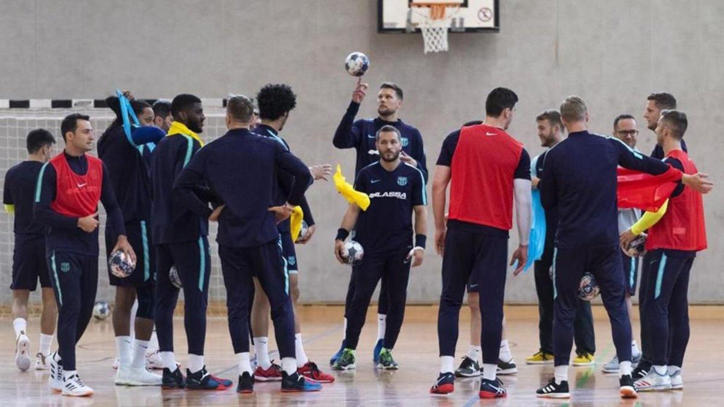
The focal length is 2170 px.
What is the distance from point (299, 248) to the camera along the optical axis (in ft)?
94.2

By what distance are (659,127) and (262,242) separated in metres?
3.05

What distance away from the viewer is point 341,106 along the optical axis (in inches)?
1127

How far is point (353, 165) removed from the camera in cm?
2870

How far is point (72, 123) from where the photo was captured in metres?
15.2

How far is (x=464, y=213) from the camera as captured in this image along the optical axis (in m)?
14.3

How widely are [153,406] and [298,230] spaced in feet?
9.80

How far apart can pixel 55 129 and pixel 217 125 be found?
84.8 inches

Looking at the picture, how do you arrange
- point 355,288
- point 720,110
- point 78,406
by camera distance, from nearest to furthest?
1. point 78,406
2. point 355,288
3. point 720,110

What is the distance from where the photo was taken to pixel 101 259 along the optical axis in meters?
29.3

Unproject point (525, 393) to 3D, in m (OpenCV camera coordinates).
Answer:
(1.12, 1.30, 14.91)

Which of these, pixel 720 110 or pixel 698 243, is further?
pixel 720 110

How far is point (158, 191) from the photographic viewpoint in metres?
15.1

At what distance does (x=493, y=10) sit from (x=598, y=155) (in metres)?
14.0

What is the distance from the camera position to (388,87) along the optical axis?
1830 cm

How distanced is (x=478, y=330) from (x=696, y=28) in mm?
12257

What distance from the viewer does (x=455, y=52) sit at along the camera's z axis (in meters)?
28.4

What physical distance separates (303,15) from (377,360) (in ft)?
36.7

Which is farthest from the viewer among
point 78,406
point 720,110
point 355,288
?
point 720,110

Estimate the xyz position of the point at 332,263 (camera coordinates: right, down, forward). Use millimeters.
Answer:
(-388, 793, 28828)

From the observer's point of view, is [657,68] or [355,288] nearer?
[355,288]

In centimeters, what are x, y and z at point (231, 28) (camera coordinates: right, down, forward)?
(-173, -232, 2870)

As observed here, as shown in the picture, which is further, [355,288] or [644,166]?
[355,288]
